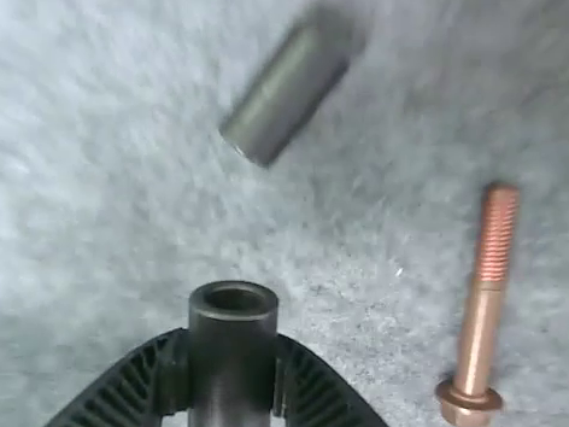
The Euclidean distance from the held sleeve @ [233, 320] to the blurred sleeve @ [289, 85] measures 2.5 in.
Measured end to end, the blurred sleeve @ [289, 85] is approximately 1.8 in.
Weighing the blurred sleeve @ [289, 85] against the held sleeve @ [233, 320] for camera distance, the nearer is the held sleeve.
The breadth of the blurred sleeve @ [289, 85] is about 0.7 in.
